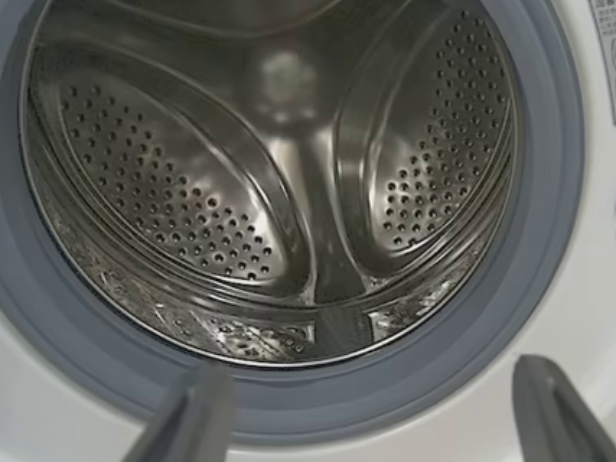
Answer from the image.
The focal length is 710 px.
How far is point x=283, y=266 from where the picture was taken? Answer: around 0.769 meters
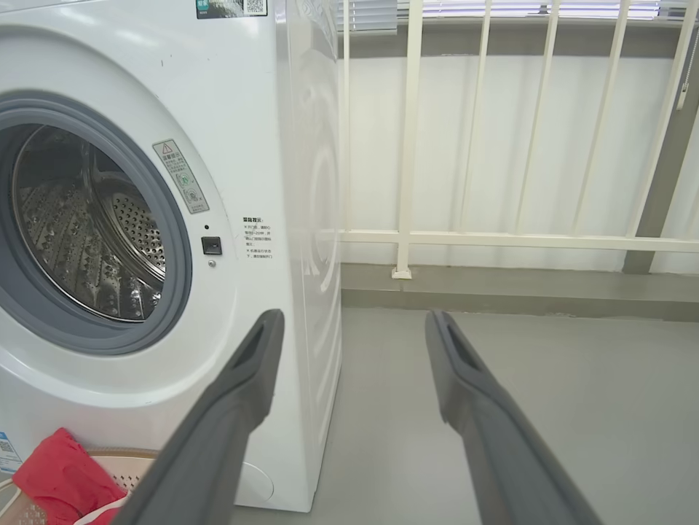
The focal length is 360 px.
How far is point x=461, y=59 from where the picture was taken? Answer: around 1.068 meters
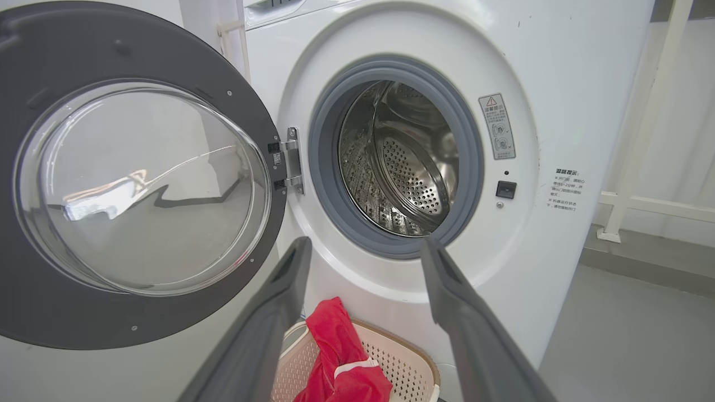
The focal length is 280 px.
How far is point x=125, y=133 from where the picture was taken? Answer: around 0.353 meters
